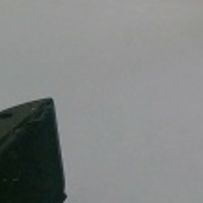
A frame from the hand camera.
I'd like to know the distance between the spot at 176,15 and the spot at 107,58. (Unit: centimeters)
around 9.7 cm
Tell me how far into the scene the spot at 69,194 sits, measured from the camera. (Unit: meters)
around 0.193 m
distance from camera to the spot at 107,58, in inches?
around 11.6 in
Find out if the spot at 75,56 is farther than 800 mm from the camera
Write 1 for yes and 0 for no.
0
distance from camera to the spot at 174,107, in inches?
around 9.5 in
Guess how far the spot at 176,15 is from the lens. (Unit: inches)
around 14.0 in
